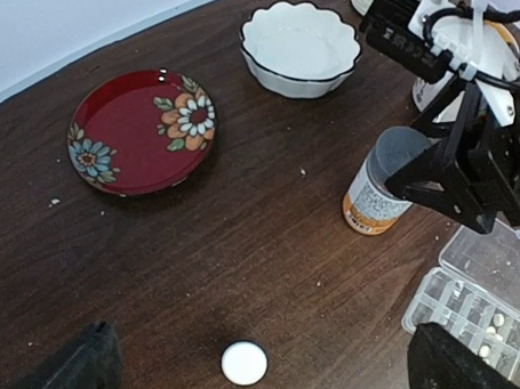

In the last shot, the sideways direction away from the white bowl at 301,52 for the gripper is left.
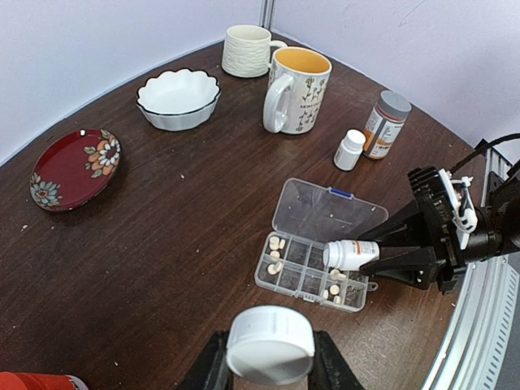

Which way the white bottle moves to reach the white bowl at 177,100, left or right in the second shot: left.
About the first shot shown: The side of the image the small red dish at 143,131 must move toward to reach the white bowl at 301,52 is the right.
